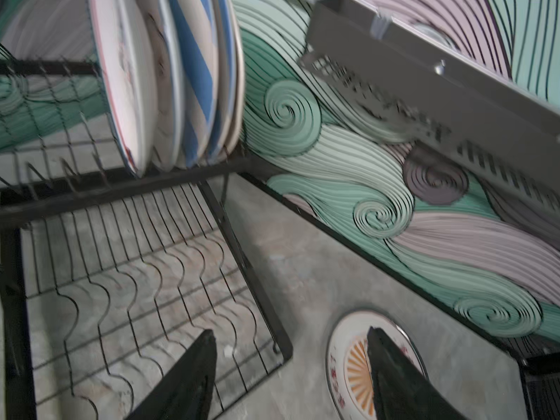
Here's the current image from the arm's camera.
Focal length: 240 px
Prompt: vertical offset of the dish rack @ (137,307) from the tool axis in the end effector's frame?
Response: Down: 21.0 cm.

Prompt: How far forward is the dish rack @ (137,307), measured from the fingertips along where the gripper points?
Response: Roughly 20.2 cm.

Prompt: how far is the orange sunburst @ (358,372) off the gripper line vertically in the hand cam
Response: Down: 33.7 cm.

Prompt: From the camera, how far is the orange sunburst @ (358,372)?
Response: Roughly 41.0 cm.

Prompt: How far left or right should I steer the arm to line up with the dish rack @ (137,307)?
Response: Left: 23.4 cm.

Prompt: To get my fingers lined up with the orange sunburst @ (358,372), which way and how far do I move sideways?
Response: Right: 11.8 cm.

